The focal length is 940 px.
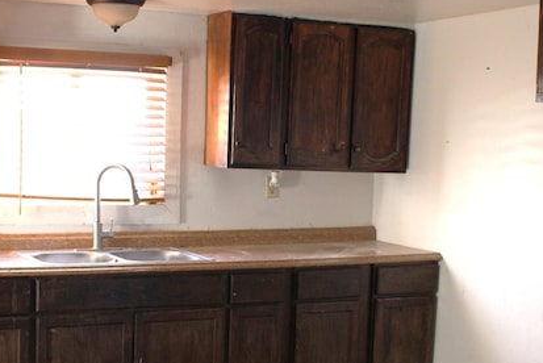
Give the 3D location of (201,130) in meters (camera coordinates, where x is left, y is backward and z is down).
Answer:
(0.36, -4.82, -0.26)

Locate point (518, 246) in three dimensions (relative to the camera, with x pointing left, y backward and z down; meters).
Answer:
(-1.14, -4.40, 0.30)

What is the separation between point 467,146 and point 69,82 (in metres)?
1.97

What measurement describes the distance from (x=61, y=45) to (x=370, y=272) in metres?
1.85

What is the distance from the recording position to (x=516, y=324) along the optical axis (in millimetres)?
4391

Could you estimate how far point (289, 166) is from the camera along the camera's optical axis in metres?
4.76

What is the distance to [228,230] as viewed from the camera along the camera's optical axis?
4914 millimetres

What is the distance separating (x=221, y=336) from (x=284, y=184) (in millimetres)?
1094

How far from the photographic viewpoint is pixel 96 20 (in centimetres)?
452

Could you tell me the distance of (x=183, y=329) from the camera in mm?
4185

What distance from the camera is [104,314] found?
13.1 feet

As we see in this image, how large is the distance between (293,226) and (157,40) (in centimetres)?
124

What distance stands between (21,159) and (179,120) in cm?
82

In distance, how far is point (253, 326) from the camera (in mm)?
4366

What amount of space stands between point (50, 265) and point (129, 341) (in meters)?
0.48

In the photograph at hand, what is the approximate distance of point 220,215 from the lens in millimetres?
4900

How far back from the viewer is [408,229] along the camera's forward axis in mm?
5119

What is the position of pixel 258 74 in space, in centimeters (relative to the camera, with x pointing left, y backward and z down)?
(7, -466, -53)
